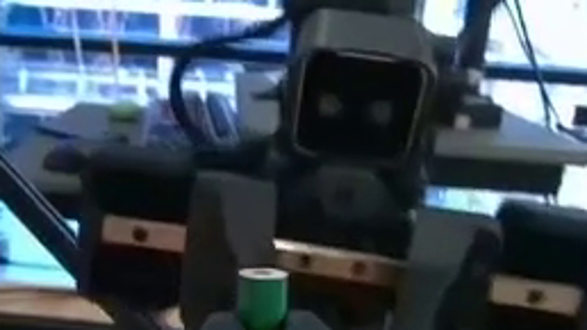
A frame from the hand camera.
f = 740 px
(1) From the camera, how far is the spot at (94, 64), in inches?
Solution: around 137.7 in
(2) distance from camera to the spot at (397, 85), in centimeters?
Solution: around 25.0 cm
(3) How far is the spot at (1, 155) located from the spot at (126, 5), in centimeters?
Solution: around 307.5 cm
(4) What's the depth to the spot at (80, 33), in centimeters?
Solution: around 346.9 cm
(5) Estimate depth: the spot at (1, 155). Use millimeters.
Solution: around 534 mm
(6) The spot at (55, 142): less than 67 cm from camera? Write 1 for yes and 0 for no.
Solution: 0
